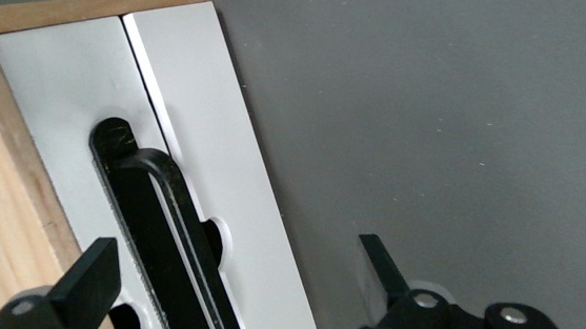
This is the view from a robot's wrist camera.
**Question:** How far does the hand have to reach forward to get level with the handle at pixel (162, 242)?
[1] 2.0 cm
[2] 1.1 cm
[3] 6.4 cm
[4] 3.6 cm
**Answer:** [3] 6.4 cm

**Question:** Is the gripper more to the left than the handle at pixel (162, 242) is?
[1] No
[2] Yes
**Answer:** [1] No

